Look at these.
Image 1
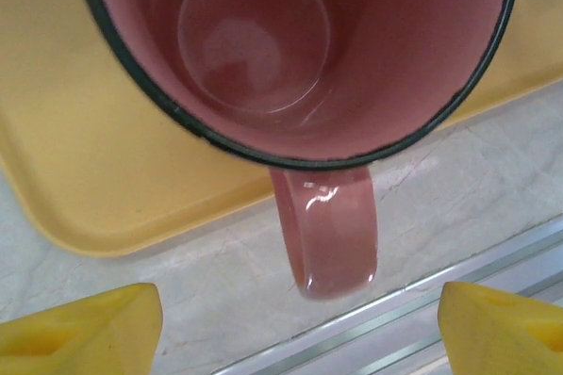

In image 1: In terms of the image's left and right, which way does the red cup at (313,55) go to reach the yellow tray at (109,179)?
left
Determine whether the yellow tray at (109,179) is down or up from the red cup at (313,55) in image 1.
down
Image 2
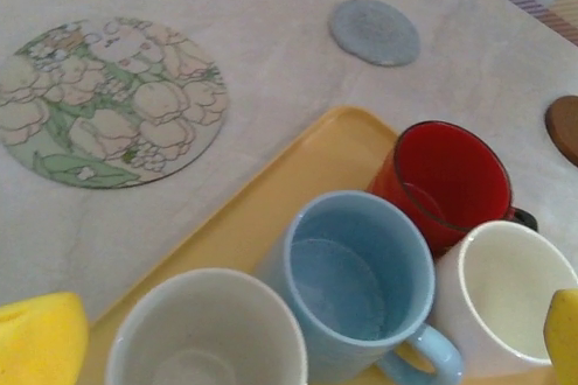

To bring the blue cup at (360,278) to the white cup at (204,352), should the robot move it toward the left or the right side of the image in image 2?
left
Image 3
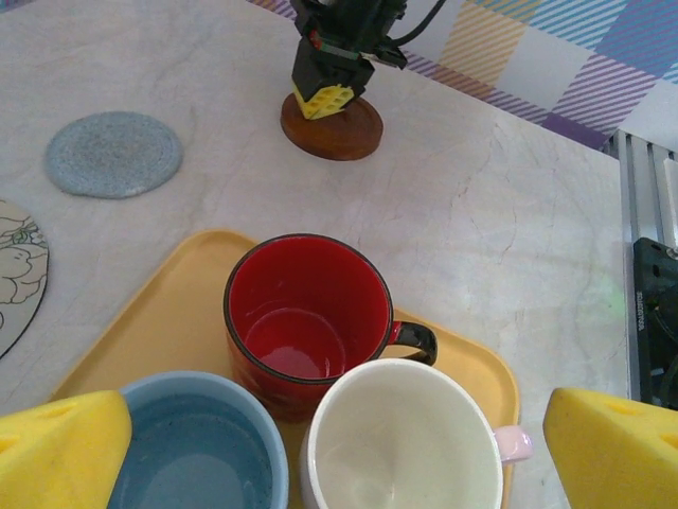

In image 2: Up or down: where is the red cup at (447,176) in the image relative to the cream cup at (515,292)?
up
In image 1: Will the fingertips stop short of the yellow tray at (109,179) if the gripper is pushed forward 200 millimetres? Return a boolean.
false
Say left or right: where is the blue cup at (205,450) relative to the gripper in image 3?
left
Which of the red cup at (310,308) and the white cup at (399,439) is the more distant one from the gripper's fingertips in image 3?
the red cup
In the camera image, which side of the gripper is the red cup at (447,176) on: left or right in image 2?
right
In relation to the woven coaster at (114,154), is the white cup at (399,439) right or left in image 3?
right
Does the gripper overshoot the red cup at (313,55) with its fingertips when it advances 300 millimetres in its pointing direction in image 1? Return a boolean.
true
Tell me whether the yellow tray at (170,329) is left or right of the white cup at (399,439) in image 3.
left
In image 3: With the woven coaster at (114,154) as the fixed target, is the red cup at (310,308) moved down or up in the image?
up
